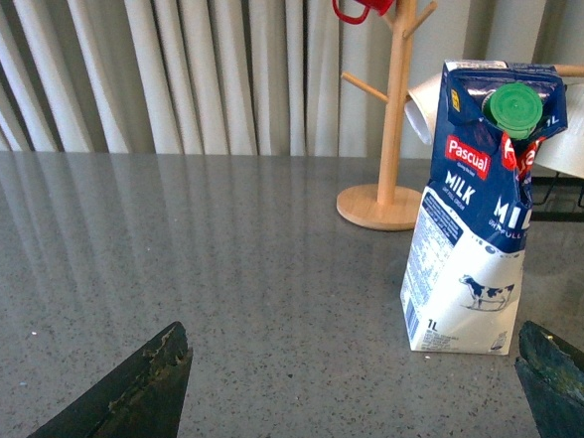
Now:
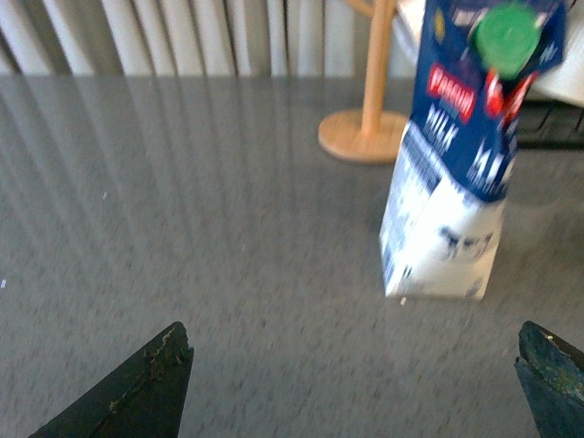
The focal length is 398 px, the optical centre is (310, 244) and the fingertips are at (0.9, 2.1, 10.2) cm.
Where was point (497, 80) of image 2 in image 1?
[509, 142]
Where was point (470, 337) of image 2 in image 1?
[499, 392]
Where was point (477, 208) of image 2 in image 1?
[498, 257]
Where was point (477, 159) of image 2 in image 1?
[496, 211]
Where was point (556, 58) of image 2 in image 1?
[559, 126]
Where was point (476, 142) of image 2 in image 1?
[494, 197]
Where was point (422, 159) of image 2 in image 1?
[443, 216]
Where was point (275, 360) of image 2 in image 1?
[302, 412]
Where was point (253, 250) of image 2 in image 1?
[278, 307]
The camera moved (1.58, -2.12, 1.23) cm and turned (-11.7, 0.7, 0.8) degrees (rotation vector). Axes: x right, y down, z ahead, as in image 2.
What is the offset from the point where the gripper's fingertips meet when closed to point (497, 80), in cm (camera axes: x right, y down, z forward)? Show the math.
Match in image 1: (509, 142)
Lens distortion: small
Corrected for the turn = (509, 142) rotated by (11.7, -0.7, -0.8) degrees = (516, 47)
Shift in y = 47 − 80 = -33 px
Pixels from centre = 47 − 244 = -197 px
Depth = (focal length × move down − pixels from centre × move ahead) ÷ shift = (398 × (-2.12) − (-197) × 1.23) ÷ (-33) = (-843.76 − (-242.31)) ÷ (-33) = -601.45 ÷ (-33) = 18.2 cm
Right of the camera = (x − centre x) × depth ÷ focal length = (497 − 310) × 18.2 ÷ 398 = 8.6 cm
Down from the camera = (y − centre y) × depth ÷ focal length = (80 − 244) × 18.2 ÷ 398 = -7.5 cm
From the fingertips = (right, down, depth) − fingertips = (8.6, -7.5, 18.2) − (0.9, 2.1, 10.2) = (7.7, -9.6, 8.0) cm
Between the fingers? no
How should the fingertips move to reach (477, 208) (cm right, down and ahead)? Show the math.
Match in image 1: (498, 257)
Lens distortion: small
Corrected for the turn = (498, 257) rotated by (11.7, -0.7, -0.8) degrees = (494, 173)
Shift in y = 173 − 208 = -35 px
Pixels from centre = 173 − 244 = -71 px
Depth = (focal length × move down − pixels from centre × move ahead) ÷ shift = (398 × (-2.12) − (-71) × 1.23) ÷ (-35) = (-843.76 − (-87.33)) ÷ (-35) = -756.43 ÷ (-35) = 21.6 cm
Right of the camera = (x − centre x) × depth ÷ focal length = (477 − 310) × 21.6 ÷ 398 = 9.1 cm
Down from the camera = (y − centre y) × depth ÷ focal length = (208 − 244) × 21.6 ÷ 398 = -2.0 cm
From the fingertips = (right, down, depth) − fingertips = (9.1, -2.0, 21.6) − (0.9, 2.1, 10.2) = (8.2, -4.1, 11.4) cm
Between the fingers? no
